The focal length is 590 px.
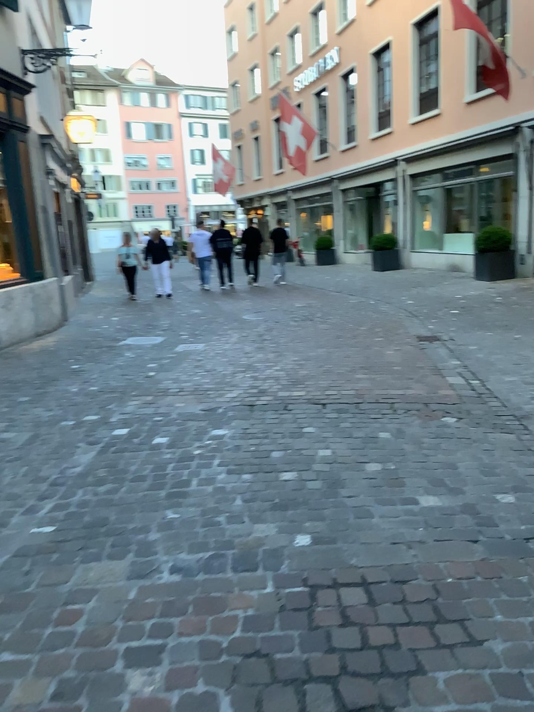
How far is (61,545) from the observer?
8.11 ft

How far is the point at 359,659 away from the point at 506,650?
0.43 m

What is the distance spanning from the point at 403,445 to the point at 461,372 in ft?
5.84

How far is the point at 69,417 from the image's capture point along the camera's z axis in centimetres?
423

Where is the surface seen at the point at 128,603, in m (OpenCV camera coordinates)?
(-0.48, 0.89, 2.05)

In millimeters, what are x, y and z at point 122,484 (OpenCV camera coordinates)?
(-741, 701, 3045)

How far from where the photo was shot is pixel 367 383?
4.70m

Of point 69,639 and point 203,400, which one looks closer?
point 69,639

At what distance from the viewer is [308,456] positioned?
3271 millimetres

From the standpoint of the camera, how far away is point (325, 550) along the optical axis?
2311mm

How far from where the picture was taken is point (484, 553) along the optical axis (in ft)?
7.39

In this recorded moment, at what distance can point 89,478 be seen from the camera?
3.15 meters

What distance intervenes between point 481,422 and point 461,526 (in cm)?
135

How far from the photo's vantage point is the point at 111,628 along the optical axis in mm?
1919

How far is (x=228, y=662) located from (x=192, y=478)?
54.3 inches

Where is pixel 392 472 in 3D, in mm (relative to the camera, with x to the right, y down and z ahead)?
(643, 634, 3000)

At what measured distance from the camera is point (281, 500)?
276cm

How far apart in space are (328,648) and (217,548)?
0.73 m

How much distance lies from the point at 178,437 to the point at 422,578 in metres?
1.97
